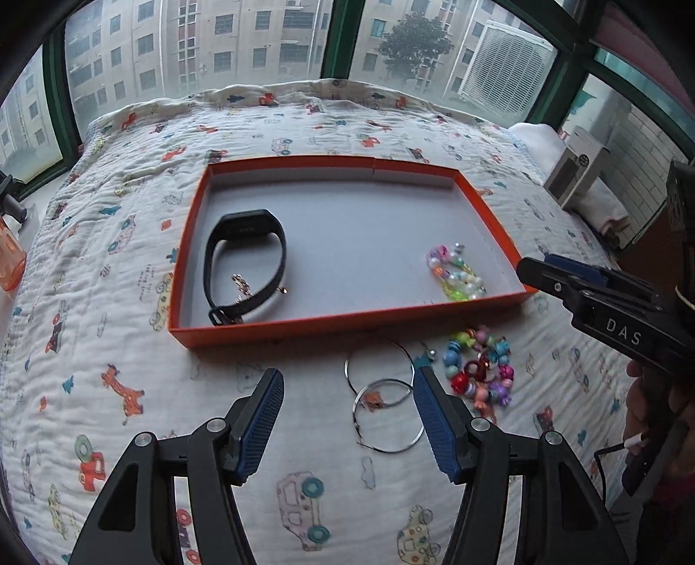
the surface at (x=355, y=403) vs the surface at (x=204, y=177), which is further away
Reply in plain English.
When the surface at (x=355, y=403) and the surface at (x=204, y=177) are compared by camera distance, the farther is the surface at (x=204, y=177).
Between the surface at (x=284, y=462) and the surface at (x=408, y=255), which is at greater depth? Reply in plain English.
From the camera's viewpoint, the farther of the surface at (x=284, y=462) and the surface at (x=408, y=255) is the surface at (x=408, y=255).
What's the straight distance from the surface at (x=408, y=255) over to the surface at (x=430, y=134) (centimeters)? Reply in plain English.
The Euclidean distance from the surface at (x=408, y=255) to the surface at (x=430, y=134) measures 34.7 centimetres.
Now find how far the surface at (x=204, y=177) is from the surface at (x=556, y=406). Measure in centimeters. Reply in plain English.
In the real scene, the surface at (x=556, y=406) and the surface at (x=204, y=177) are separated by 40.5 centimetres, point to point.
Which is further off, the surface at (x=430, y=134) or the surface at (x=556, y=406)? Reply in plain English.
Comparing the surface at (x=556, y=406) and the surface at (x=430, y=134), the more distant object is the surface at (x=430, y=134).
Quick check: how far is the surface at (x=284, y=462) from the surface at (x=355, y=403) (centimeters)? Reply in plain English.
The actual distance between the surface at (x=284, y=462) and the surface at (x=355, y=403) is close to 6.0 centimetres.
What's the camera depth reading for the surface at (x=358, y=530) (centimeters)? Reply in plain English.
The camera sees the surface at (x=358, y=530) at a depth of 11.9 centimetres.
